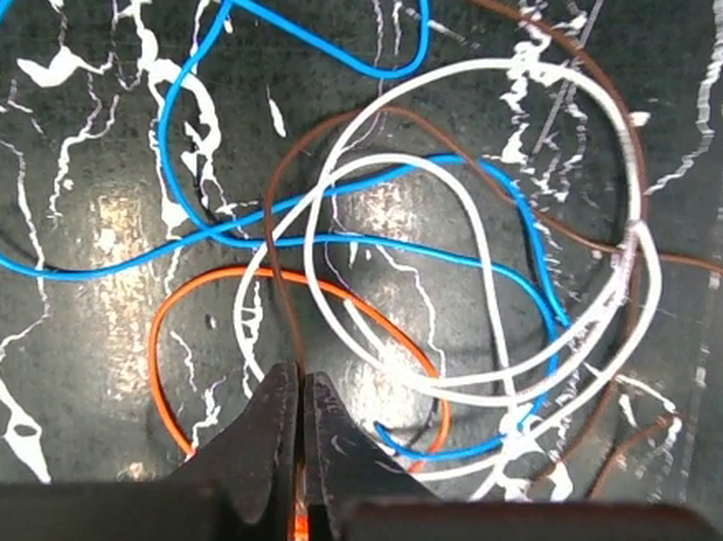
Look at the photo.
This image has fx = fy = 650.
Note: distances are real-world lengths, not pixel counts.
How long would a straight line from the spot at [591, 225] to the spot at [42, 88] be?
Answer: About 6.3 inches
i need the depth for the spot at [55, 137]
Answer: About 6.8 inches
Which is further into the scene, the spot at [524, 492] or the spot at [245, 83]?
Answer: The spot at [524, 492]
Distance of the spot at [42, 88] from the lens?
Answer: About 6.7 inches
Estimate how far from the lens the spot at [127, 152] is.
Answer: About 6.9 inches
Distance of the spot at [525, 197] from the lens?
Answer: About 7.5 inches
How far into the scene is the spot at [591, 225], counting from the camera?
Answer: About 7.6 inches
